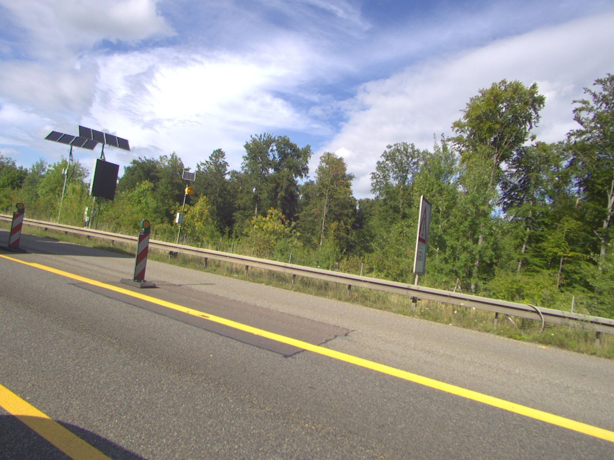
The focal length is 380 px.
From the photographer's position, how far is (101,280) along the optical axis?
871cm

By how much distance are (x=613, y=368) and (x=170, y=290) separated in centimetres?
884

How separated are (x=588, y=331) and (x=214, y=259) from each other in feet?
36.3

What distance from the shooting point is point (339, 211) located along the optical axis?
65.8 m

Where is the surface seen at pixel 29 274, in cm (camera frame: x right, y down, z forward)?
(-612, 95, 815)

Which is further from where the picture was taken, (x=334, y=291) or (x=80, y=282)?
(x=334, y=291)

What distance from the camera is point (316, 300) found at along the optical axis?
10099 mm

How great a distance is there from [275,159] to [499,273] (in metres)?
60.0

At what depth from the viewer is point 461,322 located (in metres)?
9.46

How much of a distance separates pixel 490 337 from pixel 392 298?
3496mm

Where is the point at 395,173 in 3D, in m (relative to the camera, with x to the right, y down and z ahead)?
(15.60, -9.69, 68.40)

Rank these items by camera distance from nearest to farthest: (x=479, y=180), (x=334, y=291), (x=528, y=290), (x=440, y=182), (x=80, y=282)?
(x=80, y=282) < (x=334, y=291) < (x=528, y=290) < (x=479, y=180) < (x=440, y=182)

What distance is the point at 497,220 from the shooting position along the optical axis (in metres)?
22.1

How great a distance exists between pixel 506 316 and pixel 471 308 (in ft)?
2.82

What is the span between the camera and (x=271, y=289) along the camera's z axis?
1093cm

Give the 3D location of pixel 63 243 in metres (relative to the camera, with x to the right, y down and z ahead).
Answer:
(-10.90, 0.61, 16.59)

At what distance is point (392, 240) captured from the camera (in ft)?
80.9

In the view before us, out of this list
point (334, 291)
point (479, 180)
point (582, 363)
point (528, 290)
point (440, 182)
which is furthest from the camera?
point (440, 182)

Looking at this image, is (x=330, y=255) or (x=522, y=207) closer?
(x=330, y=255)

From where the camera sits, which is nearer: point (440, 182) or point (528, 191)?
point (440, 182)

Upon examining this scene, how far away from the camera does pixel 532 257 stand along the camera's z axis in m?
54.3

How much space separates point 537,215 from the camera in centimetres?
5635

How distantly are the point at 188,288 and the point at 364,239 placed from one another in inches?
2547
